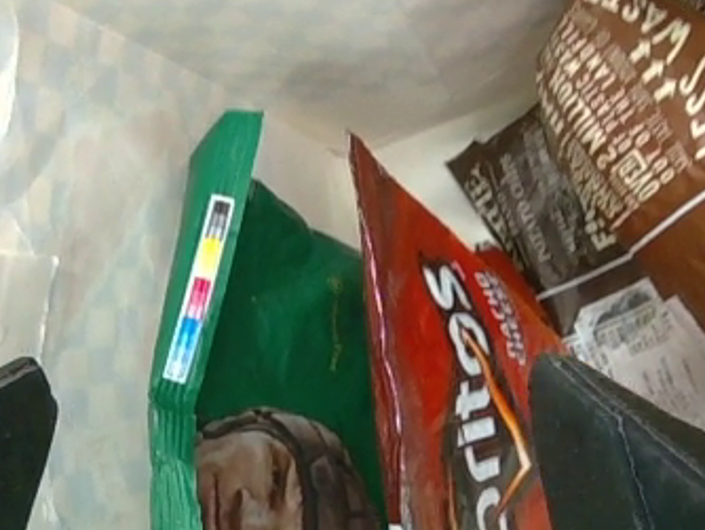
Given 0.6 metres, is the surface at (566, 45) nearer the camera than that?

yep

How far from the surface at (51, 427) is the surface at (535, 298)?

0.251 metres

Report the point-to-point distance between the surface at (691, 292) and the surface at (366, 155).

0.119 metres

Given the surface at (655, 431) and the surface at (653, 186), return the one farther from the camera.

the surface at (653, 186)

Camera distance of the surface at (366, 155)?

0.243 metres

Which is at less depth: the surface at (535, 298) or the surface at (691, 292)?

the surface at (691, 292)

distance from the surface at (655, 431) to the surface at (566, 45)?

0.199 metres

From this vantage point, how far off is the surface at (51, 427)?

0.147 metres

